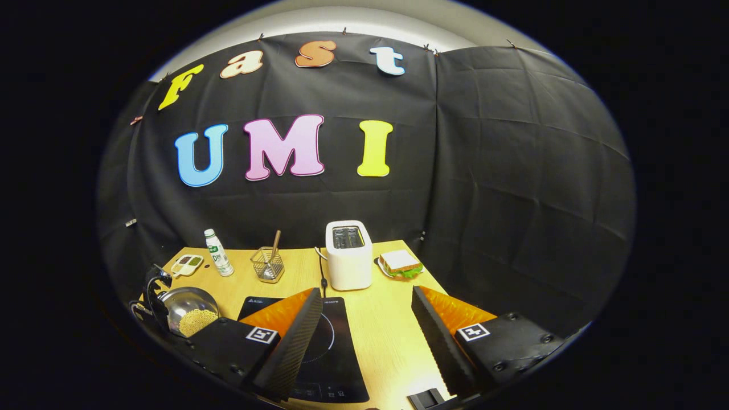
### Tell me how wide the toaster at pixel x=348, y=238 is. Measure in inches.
I'd say 4.5 in.

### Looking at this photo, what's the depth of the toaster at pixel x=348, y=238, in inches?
It's roughly 21.0 in from the lens.

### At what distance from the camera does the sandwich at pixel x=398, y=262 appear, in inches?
Roughly 21.9 in.

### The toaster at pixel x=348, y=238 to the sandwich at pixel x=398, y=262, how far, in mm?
That's roughly 187 mm.

